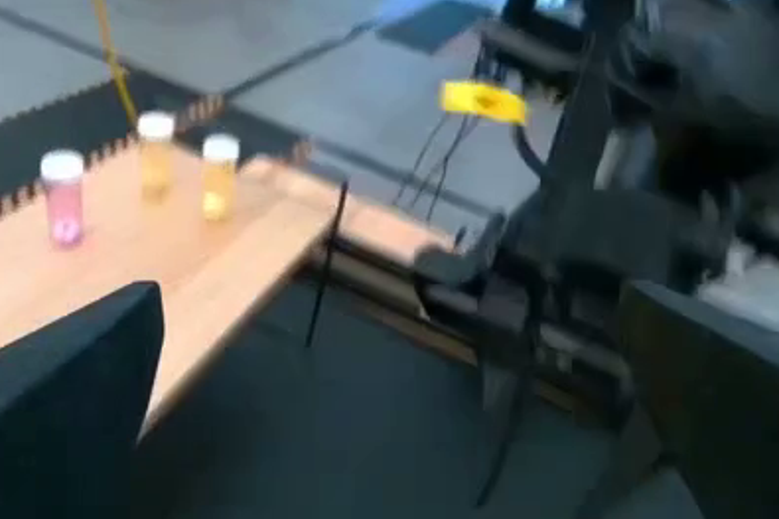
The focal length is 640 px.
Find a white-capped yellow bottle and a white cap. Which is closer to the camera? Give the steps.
White-capped yellow bottle: pixel (221, 150), depth: about 48.2 cm
White cap: pixel (64, 160), depth: about 42.8 cm
Compare the depths: 42.8 < 48.2
Closer to the camera: white cap
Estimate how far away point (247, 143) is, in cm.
268.2
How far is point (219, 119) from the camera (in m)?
2.811
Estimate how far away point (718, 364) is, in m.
0.081
